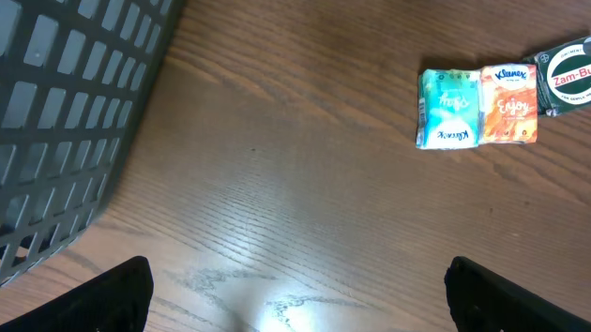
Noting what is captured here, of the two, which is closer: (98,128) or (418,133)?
(98,128)

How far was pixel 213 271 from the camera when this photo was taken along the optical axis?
33.9 cm

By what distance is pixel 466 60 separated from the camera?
0.310m

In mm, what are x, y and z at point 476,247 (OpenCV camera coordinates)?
(195, 88, 325)

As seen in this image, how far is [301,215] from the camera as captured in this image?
330 millimetres

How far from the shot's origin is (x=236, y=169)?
0.328 m

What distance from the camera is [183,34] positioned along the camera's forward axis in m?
0.318

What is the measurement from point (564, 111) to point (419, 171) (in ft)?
0.464

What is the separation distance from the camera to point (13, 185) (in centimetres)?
17.6

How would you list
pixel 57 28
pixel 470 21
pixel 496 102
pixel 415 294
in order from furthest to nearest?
1. pixel 415 294
2. pixel 470 21
3. pixel 496 102
4. pixel 57 28

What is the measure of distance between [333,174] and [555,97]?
0.731 feet

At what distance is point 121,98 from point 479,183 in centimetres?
35.7

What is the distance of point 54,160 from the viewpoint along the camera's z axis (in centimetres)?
20.5

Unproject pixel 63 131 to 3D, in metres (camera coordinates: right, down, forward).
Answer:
(-0.154, -0.023, 0.201)

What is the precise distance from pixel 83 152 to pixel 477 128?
1.114 ft

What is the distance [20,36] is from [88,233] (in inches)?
10.28

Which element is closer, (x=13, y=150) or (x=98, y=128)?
(x=13, y=150)

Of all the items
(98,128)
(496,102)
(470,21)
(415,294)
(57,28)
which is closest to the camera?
(57,28)

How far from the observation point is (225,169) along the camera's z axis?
0.329 meters

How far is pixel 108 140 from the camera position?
0.266 m

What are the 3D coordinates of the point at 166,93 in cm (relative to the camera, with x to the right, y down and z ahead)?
(-13.8, -7.8, 32.5)

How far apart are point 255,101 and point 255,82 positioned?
0.067 ft

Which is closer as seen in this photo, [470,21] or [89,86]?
[89,86]
